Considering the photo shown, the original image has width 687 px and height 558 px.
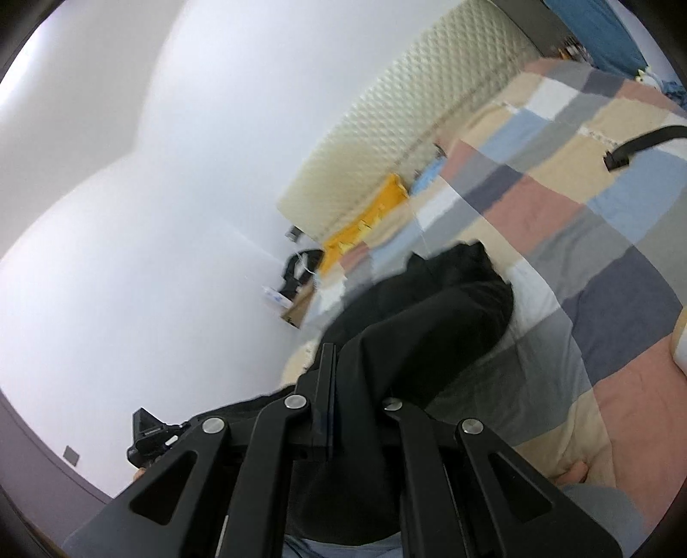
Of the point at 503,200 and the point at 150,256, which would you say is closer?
the point at 503,200

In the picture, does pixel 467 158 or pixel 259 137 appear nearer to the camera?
pixel 467 158

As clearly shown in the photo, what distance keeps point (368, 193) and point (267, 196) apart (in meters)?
0.725

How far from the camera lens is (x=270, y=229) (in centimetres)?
186.2

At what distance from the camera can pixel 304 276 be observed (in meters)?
1.752

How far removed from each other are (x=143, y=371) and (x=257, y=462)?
151.9 centimetres

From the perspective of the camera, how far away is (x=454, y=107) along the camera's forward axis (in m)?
0.935

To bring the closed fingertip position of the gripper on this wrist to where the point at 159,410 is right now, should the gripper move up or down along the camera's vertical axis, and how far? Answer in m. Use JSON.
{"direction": "down", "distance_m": 0.637}

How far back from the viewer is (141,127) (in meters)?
1.364

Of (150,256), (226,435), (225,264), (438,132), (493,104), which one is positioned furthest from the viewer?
(225,264)

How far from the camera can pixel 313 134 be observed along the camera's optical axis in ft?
4.295

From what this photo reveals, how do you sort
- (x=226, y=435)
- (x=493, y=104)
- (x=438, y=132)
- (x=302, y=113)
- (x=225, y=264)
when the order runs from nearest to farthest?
(x=226, y=435), (x=493, y=104), (x=438, y=132), (x=302, y=113), (x=225, y=264)

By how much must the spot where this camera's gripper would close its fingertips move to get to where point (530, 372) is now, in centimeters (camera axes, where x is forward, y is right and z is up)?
(15.2, 26.1, -8.8)

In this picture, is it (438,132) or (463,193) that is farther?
(438,132)

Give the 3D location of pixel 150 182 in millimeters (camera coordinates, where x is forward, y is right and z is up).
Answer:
(1569, -1511, 792)

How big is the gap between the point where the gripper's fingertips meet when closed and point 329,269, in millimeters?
1226

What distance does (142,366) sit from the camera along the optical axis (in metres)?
1.078

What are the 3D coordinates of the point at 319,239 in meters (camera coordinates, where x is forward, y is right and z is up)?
(1.666, -0.141, 0.278)

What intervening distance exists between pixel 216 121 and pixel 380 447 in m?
1.860

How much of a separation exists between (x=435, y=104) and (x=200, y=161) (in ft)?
5.149

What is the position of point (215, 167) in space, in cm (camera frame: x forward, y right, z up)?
(158.0, -88.8, 81.5)

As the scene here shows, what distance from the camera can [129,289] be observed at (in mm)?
1205

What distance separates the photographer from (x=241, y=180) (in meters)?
1.621

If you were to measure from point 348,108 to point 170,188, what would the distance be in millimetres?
1496

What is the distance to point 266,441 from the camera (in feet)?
0.211

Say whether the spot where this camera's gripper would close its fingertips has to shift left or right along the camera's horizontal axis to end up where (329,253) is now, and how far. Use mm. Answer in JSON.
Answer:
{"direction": "left", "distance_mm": 69}

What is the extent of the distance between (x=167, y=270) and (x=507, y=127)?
191.1 centimetres
